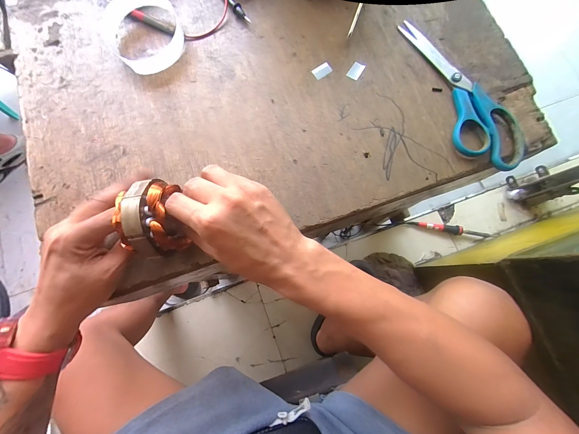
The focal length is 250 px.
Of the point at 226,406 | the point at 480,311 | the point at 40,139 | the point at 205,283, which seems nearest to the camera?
the point at 480,311

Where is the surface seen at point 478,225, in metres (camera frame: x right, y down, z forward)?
(0.587, 0.027, 0.778)

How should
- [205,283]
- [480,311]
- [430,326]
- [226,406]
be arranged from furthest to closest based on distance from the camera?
[205,283] > [226,406] > [480,311] > [430,326]

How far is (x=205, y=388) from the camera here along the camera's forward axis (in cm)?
42.3

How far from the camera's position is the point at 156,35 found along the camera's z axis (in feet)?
1.156

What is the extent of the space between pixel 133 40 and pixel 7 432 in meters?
0.452

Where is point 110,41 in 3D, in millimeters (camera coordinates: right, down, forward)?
(-248, -243, 347)

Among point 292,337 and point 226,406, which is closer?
point 226,406

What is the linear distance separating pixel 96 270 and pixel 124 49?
310mm

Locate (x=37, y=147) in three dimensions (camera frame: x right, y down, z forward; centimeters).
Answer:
(-32.1, -8.9, 32.0)

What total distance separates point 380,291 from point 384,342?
0.143ft

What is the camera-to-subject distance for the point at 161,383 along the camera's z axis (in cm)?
43.1

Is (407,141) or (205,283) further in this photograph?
(205,283)

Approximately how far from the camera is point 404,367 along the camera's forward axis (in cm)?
22.2

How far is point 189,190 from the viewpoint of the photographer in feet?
0.718

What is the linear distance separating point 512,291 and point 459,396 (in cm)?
31.3

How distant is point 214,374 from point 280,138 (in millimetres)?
417

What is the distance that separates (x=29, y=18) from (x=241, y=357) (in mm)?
809

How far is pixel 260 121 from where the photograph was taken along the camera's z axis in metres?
0.322

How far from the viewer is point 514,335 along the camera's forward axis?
0.260m

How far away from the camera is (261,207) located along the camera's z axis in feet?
0.706

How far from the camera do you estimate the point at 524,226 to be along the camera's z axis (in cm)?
77.1

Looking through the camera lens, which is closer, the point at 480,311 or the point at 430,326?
the point at 430,326
